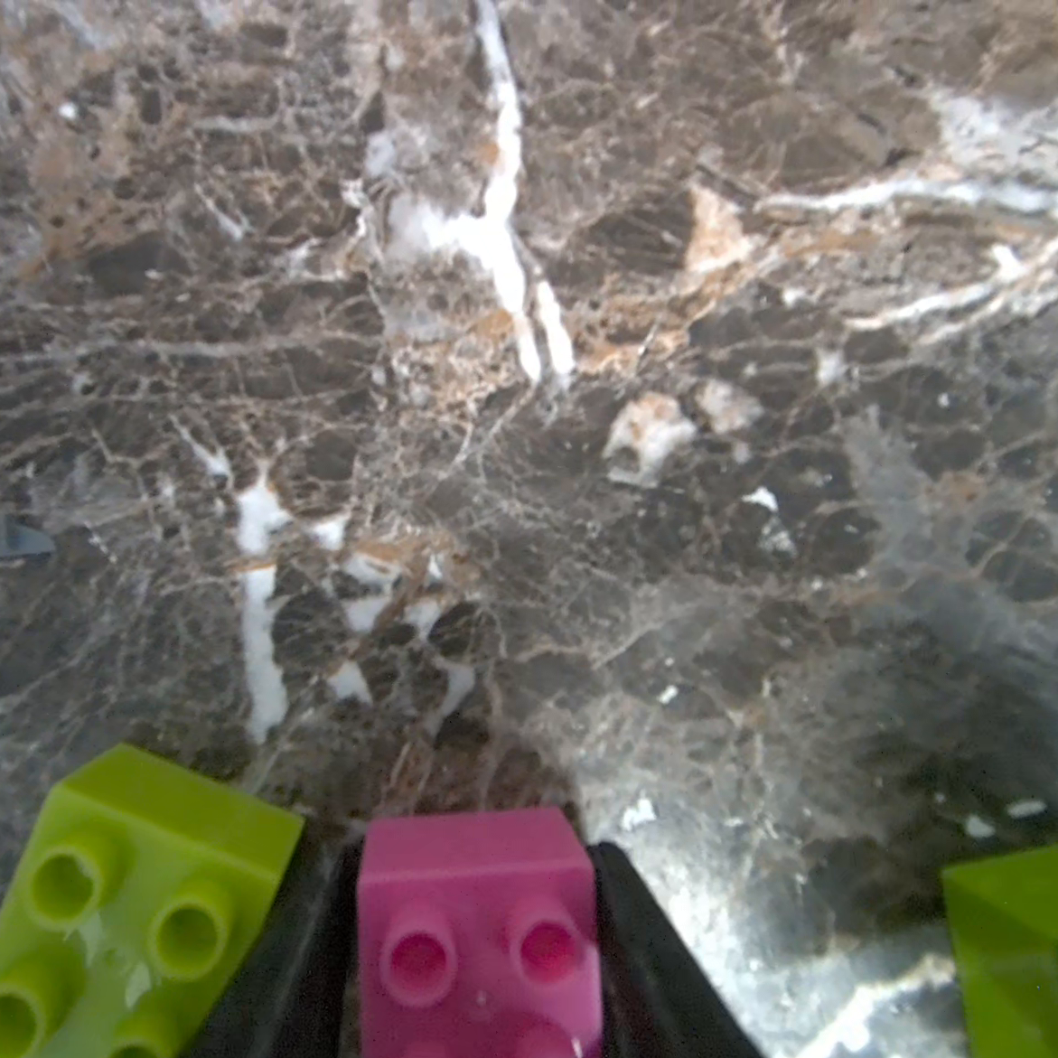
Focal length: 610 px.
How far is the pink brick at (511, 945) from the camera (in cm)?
7.8
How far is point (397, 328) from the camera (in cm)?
10.2
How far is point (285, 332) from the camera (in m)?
0.101
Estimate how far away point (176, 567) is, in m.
0.097
